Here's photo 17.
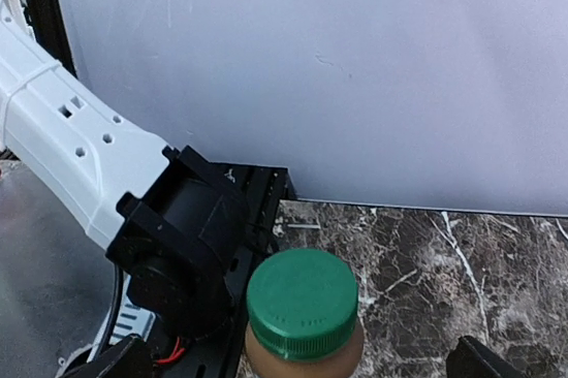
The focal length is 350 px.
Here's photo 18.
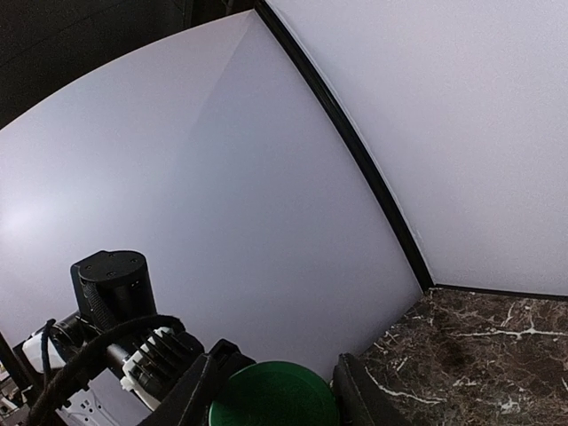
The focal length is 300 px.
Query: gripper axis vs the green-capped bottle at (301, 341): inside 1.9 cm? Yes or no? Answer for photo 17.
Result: yes
